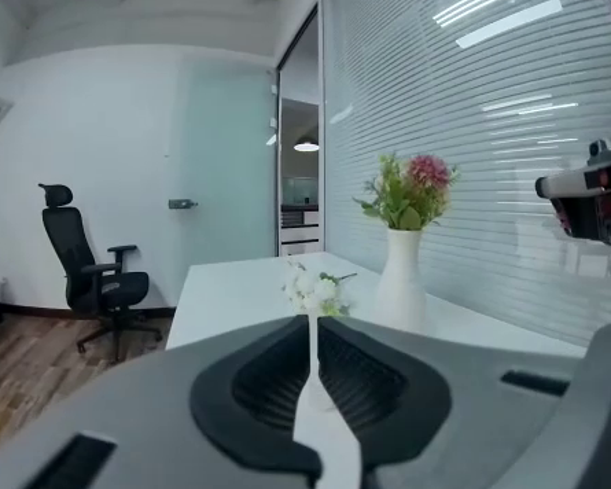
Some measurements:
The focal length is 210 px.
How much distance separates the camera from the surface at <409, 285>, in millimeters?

Roughly 302 mm from the viewpoint.

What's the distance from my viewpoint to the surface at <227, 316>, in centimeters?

44.0 cm from the camera.

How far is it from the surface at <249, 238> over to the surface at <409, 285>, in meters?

They're about 1.631 m apart.

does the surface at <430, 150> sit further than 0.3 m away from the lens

yes

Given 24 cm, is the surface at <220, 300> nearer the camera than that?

no

